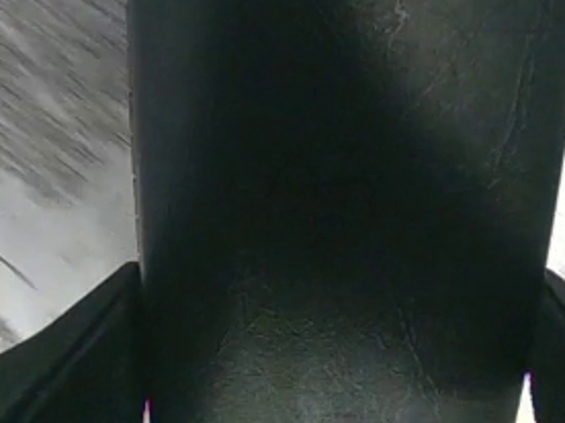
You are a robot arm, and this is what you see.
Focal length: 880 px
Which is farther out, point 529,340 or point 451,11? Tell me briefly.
Comparing how far point 529,340 and point 451,11 are from the camera, the farther is point 529,340.
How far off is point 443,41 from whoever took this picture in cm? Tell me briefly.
From the lens, point 443,41 is about 10.9 cm away.
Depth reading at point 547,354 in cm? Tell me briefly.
Point 547,354 has a depth from the camera of 12.6 cm.
